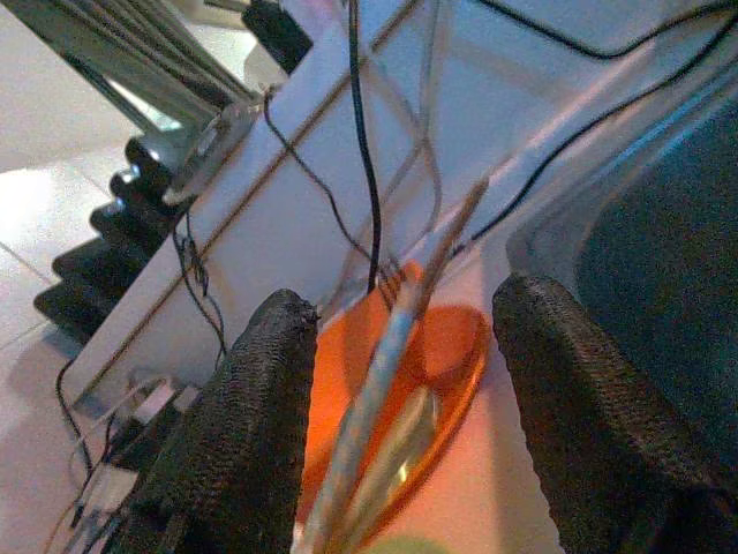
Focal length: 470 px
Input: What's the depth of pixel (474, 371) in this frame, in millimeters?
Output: about 262 mm
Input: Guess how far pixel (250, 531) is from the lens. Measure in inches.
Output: about 2.4 in
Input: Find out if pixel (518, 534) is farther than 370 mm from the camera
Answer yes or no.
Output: no
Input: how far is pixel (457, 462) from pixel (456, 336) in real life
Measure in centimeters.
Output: about 9.5 cm
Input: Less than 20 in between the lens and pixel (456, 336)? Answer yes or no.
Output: yes
